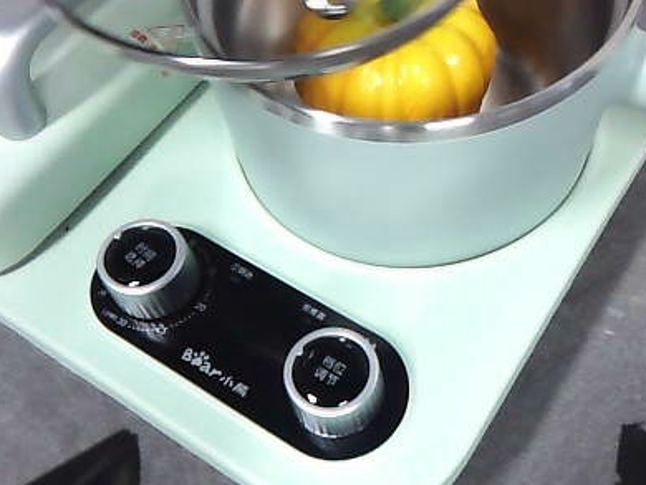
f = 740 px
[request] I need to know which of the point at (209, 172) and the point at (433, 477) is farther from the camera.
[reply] the point at (209, 172)
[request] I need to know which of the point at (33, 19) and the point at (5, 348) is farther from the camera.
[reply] the point at (5, 348)
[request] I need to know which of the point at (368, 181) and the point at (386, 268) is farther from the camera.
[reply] the point at (386, 268)
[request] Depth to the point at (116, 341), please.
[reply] approximately 29 centimeters
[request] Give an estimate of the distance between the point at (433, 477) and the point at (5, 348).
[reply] approximately 21 centimeters
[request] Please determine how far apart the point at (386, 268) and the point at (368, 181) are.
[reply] approximately 6 centimeters
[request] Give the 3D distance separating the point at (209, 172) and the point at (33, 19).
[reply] approximately 9 centimeters
